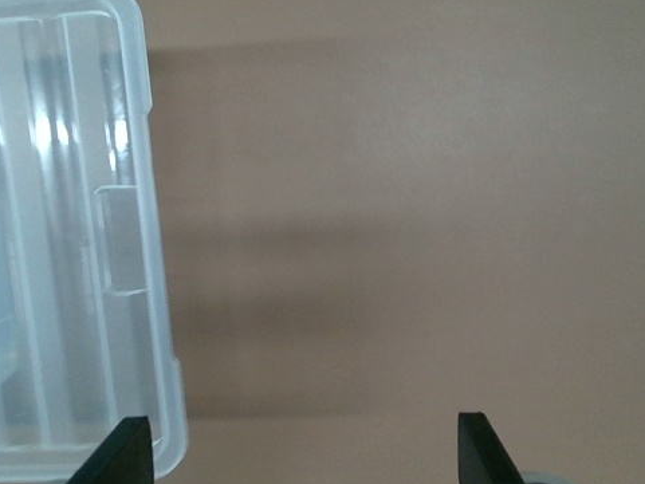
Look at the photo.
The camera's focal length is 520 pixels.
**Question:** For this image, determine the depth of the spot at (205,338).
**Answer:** ~61.0 centimetres.

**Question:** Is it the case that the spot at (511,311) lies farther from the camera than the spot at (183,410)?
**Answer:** Yes.

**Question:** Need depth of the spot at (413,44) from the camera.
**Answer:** ~53.6 centimetres.

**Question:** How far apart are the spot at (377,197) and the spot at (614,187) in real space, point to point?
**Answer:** ~25.2 centimetres.

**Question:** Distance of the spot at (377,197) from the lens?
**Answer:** ~56.5 centimetres.

